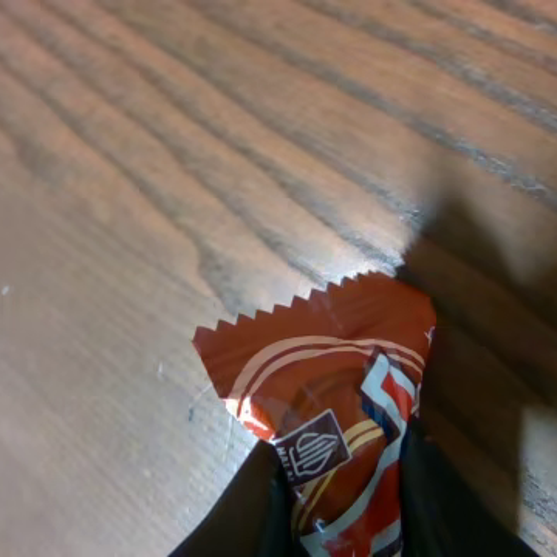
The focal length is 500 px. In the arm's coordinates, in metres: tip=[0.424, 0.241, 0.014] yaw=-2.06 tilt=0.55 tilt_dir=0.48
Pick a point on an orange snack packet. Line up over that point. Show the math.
Orange snack packet: at (314, 365)
Spot straight below the gripper: (331, 460)
Offset right in the image ≈ 0.001 m
Offset up in the image ≈ 0.021 m
Image right, in the arm's axes = (cos(yaw), sin(yaw)) = (cos(-2.06), sin(-2.06)) = (-0.470, -0.883)
Image up, in the arm's axes = (-sin(yaw), cos(yaw)) = (0.883, -0.470)
Move = offset right × image right + offset up × image up = 0.001 × (-0.470, -0.883) + 0.021 × (0.883, -0.470) = (0.018, -0.011) m
New position = tip + move = (0.424, 0.241) + (0.018, -0.011) = (0.442, 0.230) m
Distance to move = √(0.018² + (-0.011)²) = 0.021 m
Already lined up (within 0.02 m)? 0.021 ≥ 0.02, so no
